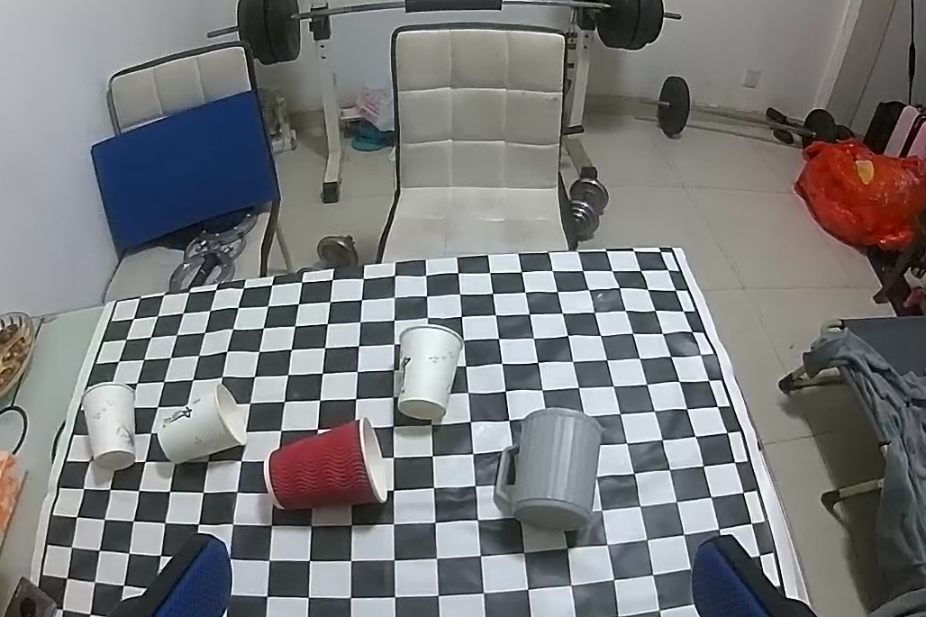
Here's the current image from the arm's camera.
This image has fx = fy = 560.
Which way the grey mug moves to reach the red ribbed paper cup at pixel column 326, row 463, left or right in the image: left.
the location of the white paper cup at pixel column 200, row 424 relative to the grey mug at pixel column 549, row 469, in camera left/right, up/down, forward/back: 363mm left, 36mm up and 39mm forward
